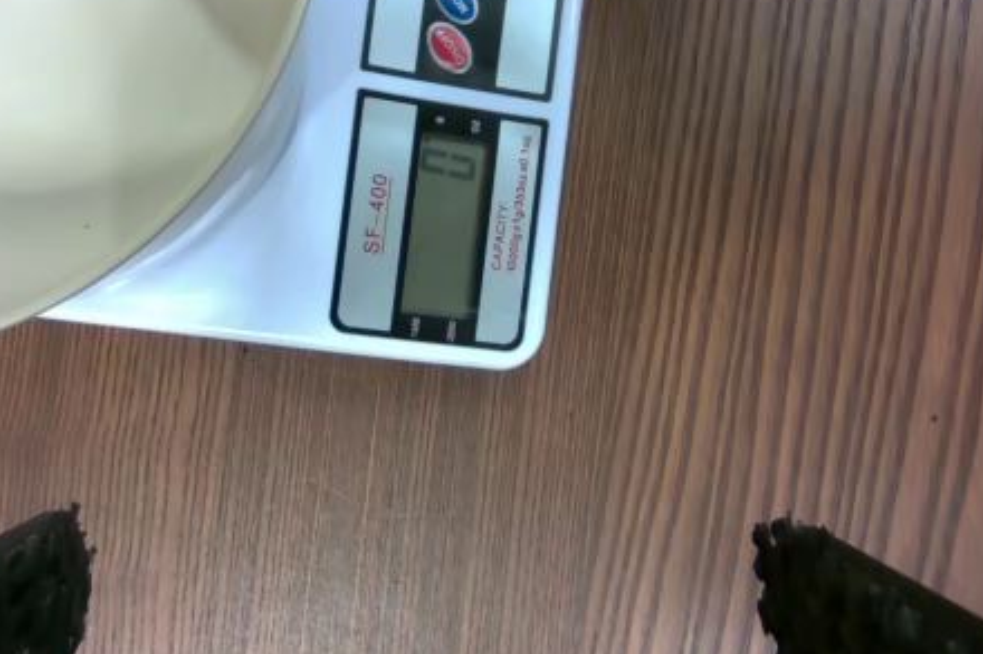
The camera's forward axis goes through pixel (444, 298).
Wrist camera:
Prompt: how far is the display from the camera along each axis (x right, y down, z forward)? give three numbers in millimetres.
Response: 3, -36, 205

